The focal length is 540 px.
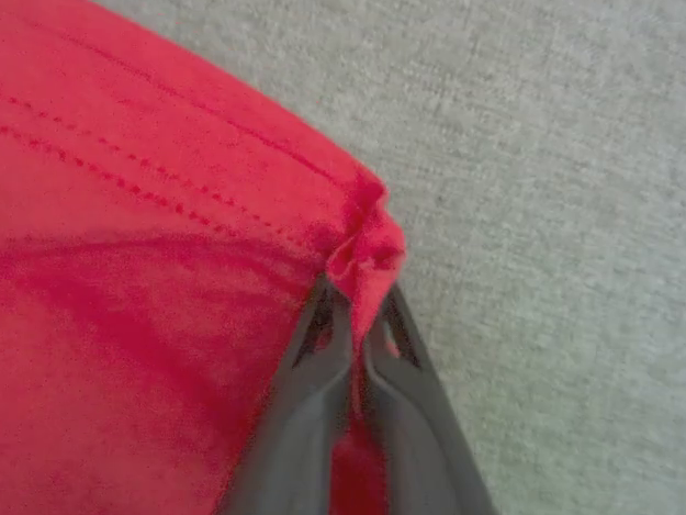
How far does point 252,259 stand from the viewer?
0.099 m

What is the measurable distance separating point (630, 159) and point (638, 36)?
2.5 centimetres

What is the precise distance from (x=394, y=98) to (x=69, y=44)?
5.8 cm

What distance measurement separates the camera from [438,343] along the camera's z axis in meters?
0.100

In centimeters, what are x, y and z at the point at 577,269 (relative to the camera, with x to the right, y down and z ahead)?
(4.4, 0.2, 10.3)

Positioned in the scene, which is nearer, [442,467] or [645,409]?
[442,467]

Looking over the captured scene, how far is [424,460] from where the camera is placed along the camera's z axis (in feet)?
0.215

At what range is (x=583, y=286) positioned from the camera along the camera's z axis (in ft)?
0.339

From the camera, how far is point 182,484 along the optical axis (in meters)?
0.094

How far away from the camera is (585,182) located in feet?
0.339

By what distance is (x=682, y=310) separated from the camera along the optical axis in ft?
0.354

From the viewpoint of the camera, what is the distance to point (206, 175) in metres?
0.097

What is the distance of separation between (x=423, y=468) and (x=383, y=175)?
5.3cm

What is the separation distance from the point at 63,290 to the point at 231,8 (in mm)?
59

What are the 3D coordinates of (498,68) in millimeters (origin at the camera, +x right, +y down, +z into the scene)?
(30, -36, 102)

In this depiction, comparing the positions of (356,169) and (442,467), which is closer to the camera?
(442,467)

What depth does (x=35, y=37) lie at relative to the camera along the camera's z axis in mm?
90

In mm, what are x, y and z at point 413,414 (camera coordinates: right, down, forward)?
(9, 20, 71)

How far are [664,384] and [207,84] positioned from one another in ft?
0.343

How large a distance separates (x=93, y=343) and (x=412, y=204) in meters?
0.062
